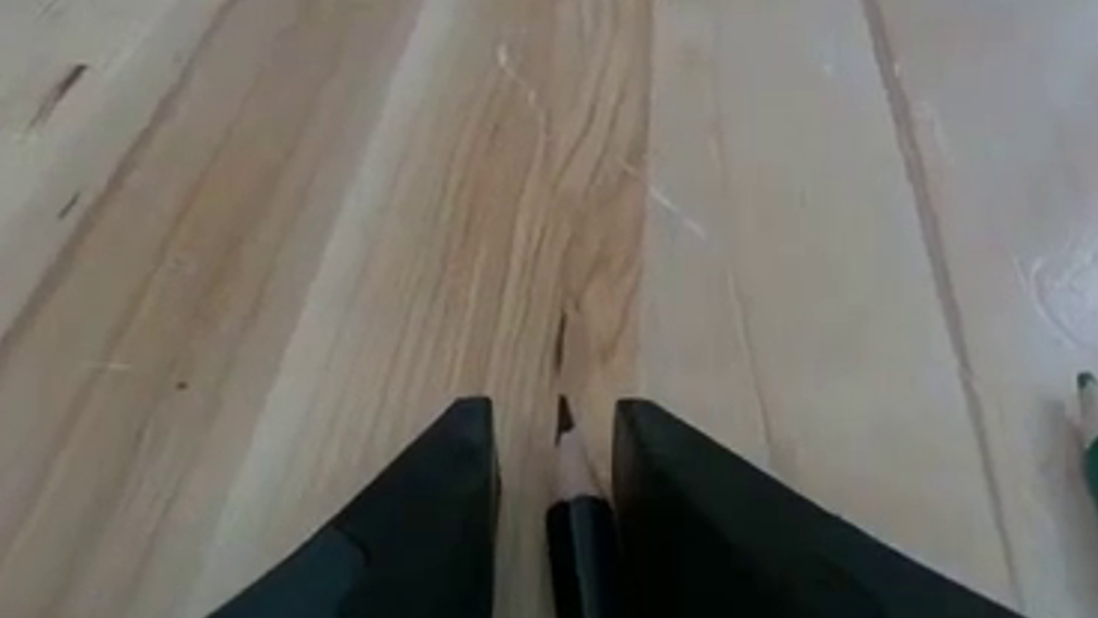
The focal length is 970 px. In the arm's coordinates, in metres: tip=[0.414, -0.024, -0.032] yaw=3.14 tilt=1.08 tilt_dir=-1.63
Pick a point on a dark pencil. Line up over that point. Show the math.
Dark pencil: pixel (580, 583)
Spot straight below the gripper: (536, 468)
Offset right in the picture ≈ 0.003 m
Offset up in the picture ≈ -0.015 m
Picture right, in the arm's axes = (cos(yaw), sin(yaw)) = (cos(3.14), sin(3.14)) = (-1.000, 0.002)
Picture up, in the arm's axes = (-sin(yaw), cos(yaw)) = (-0.002, -1.000)
Move = offset right · picture right + offset up · picture up = 0.003 · (-1.000, 0.002) + (-0.015) · (-0.002, -1.000) = (-0.003, 0.015) m
New position = tip + move = (0.414, -0.024) + (-0.003, 0.015) = (0.411, -0.009) m
Distance to move = √((-0.003)² + 0.015²) = 0.015 m
Lined up already (within 0.02 m)? 0.015 < 0.02, so yes
